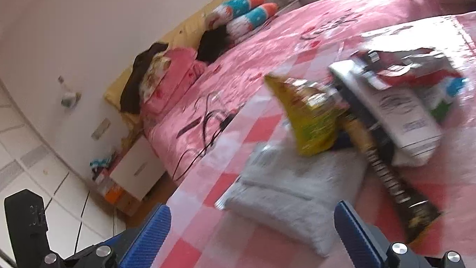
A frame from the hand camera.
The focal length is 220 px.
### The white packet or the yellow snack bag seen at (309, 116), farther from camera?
The yellow snack bag.

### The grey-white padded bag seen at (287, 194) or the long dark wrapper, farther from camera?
The grey-white padded bag.

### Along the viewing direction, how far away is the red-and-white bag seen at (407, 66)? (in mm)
146 mm.

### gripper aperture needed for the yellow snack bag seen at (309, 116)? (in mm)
50 mm.

